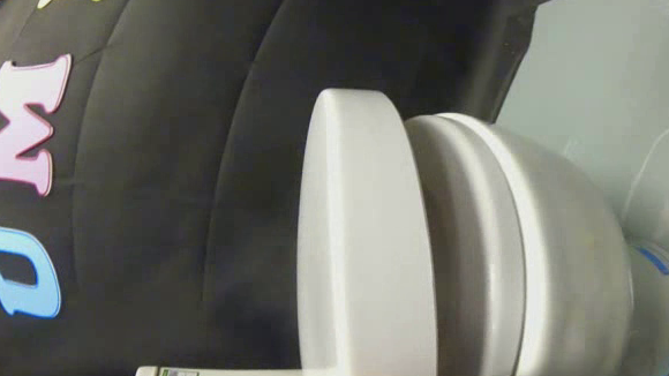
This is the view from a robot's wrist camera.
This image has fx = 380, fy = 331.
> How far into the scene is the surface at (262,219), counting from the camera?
Roughly 35.8 in.
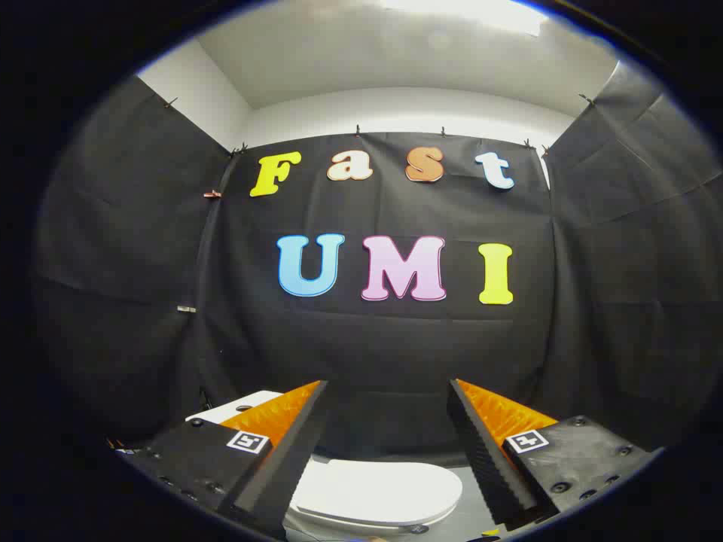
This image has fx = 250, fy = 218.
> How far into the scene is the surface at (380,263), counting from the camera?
Roughly 44.3 in.
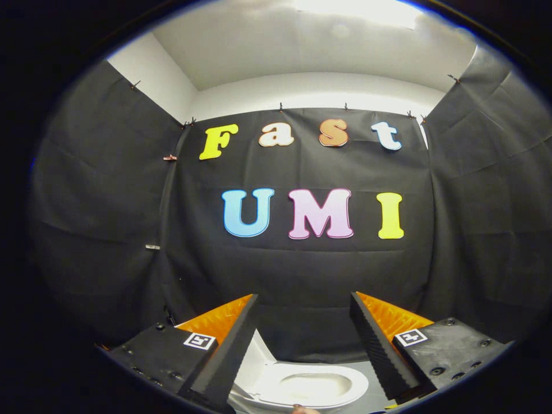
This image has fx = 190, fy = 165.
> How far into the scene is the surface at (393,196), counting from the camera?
Roughly 40.4 in.
